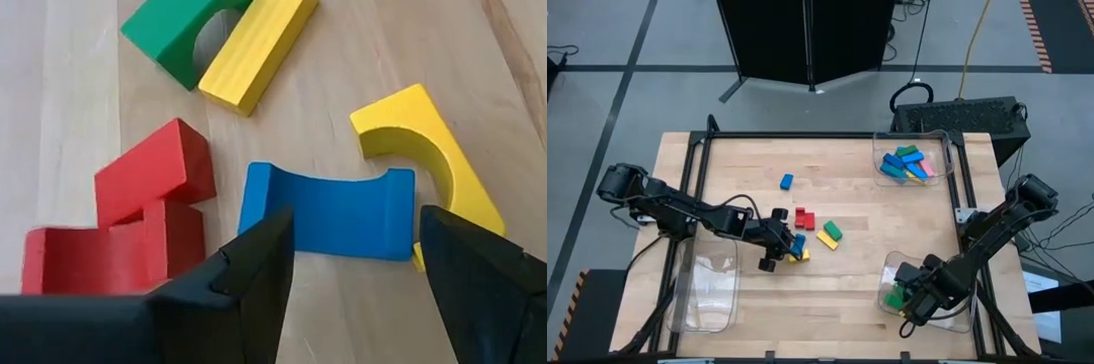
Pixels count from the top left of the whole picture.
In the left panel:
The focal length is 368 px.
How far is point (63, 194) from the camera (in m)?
0.178
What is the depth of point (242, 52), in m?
0.170
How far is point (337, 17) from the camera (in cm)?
18.2
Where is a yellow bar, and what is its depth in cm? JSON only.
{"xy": [260, 41], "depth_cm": 17.0}
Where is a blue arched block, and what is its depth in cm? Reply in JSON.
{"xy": [332, 211], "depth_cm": 14.1}
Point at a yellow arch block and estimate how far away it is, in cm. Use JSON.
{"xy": [428, 151], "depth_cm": 13.5}
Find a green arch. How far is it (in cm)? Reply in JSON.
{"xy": [185, 13], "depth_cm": 16.2}
